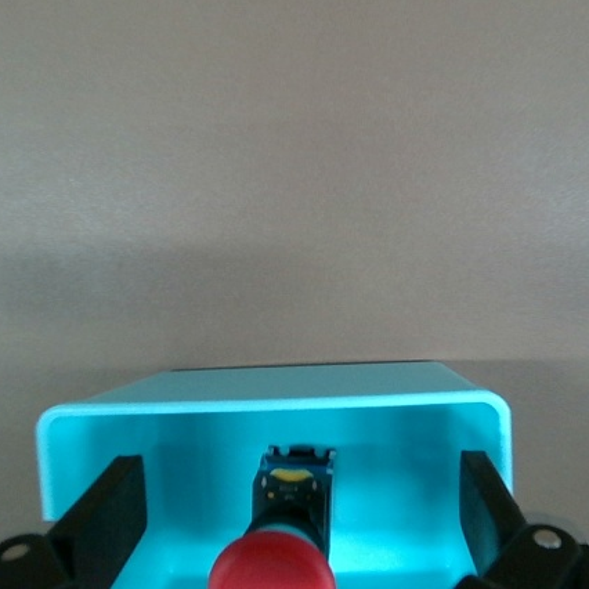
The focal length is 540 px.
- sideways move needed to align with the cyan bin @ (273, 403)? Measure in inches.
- 0.4 in left.
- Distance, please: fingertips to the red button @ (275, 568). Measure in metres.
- 0.029 m.
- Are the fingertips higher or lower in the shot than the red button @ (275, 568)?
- Higher.
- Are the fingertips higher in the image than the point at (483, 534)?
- Yes.
